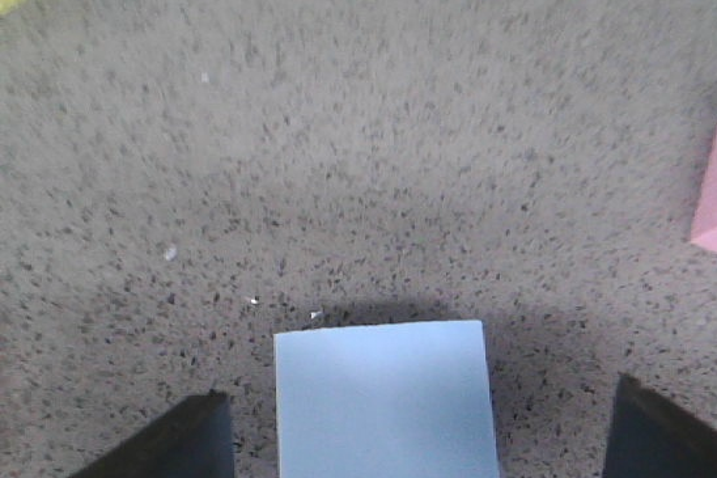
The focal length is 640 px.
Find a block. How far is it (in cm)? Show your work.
Location: (390, 470)
Opposite edges: (280, 451), (492, 428)
Apparent span = √((492 - 280)² + (451 - 428)²) = 213 px
True span ≈ 5.9 cm
Distance from the camera = focal length · true span / apparent span = 640 · 5.9 / 213 = 17.7 cm
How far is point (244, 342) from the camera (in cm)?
23.6
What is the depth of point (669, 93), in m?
0.28
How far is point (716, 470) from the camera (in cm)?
8.0
